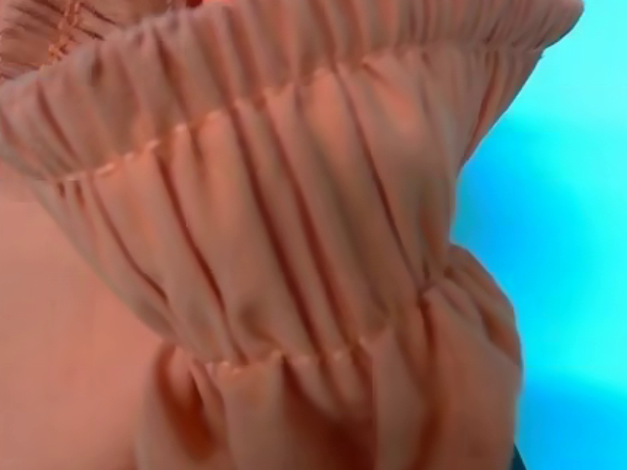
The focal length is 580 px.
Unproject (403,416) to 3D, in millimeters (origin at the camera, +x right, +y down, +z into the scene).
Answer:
(12, 25, 79)

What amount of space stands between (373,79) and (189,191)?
2.9cm

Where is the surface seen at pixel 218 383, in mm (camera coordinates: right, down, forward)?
(-14, 21, 81)

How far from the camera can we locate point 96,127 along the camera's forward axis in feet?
0.235

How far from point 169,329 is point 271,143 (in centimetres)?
3.1

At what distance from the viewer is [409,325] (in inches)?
3.23

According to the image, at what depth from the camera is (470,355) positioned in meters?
0.081

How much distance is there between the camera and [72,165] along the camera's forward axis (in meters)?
0.073

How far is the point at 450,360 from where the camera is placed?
81mm

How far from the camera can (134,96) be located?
0.234ft

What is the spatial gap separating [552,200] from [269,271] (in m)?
0.160

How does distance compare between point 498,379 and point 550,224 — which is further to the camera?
point 550,224

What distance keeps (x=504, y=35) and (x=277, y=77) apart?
38 mm

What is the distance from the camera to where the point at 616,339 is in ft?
0.596

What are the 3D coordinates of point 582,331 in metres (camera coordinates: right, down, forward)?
(0.083, 0.030, 0.183)

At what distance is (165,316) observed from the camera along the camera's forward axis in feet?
0.266

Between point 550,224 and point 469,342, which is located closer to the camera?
point 469,342

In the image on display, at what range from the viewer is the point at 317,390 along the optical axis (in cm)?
8.0
